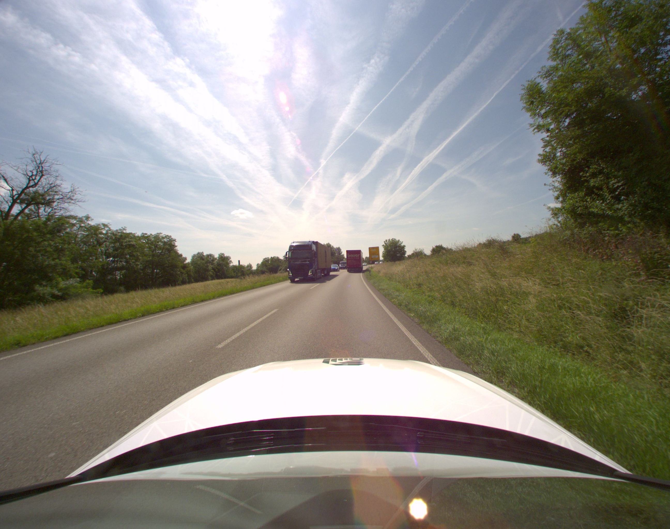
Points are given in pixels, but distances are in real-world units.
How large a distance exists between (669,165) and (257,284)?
20.2m

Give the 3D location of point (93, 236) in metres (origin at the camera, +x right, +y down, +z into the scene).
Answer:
(-45.50, -4.80, 46.32)

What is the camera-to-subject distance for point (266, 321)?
6.87 meters

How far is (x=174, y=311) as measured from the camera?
29.8 ft

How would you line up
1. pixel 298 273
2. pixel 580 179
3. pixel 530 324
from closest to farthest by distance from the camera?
pixel 530 324
pixel 580 179
pixel 298 273

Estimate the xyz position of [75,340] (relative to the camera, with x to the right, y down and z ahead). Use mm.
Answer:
(-5795, 1680, 5503)

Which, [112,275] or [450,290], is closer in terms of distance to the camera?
[450,290]

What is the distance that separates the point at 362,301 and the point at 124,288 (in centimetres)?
7156

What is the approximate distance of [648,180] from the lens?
5.72 metres

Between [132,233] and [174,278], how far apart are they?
17.2m

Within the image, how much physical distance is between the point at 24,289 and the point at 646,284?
38.4 metres

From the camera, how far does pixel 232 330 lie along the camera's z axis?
19.5 ft

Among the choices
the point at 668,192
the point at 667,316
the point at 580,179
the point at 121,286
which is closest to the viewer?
the point at 667,316

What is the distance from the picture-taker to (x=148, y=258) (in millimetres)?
62678

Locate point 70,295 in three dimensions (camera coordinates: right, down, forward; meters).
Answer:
(-33.21, 3.91, 30.98)

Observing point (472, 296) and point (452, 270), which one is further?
point (452, 270)

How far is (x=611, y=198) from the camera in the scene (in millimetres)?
7301

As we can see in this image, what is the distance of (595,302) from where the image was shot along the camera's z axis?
4586 mm

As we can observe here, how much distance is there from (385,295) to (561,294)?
702 centimetres

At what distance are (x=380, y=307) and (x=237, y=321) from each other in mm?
4654

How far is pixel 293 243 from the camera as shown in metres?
24.9

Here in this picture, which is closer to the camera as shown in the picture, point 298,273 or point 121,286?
point 298,273

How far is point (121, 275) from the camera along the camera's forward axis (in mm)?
58035
